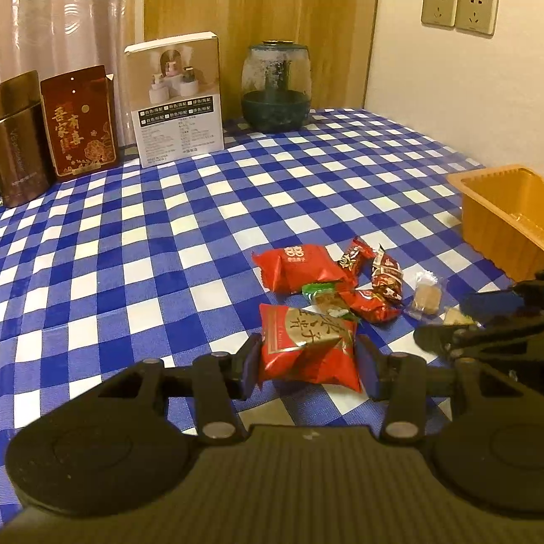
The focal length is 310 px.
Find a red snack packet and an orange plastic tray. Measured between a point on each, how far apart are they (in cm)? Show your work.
Red snack packet: at (306, 346), depth ≈ 13.7 cm
Orange plastic tray: at (517, 225), depth ≈ 22.6 cm
Difference in the image plane ≈ 19.4 cm
Depth difference = 22.6 - 13.7 = 8.9 cm
Distance = sqrt(difference in the image plane^2 + depth difference^2) = sqrt(19.4^2 + 8.9^2) = 21.3 cm
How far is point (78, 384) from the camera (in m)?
0.160
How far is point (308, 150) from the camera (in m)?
0.470
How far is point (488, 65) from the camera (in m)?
0.410
